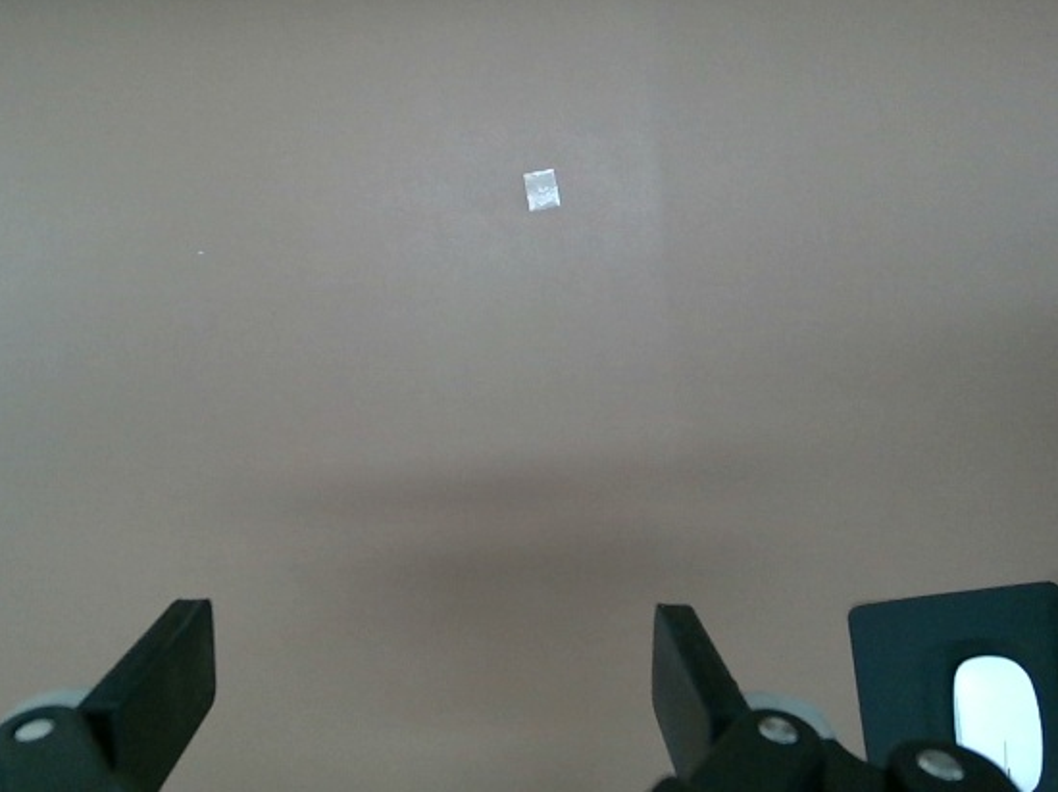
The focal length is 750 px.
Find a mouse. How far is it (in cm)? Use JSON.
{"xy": [997, 716], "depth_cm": 56.7}
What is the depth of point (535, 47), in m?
0.576
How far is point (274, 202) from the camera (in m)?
0.596
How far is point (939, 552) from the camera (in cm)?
57.4
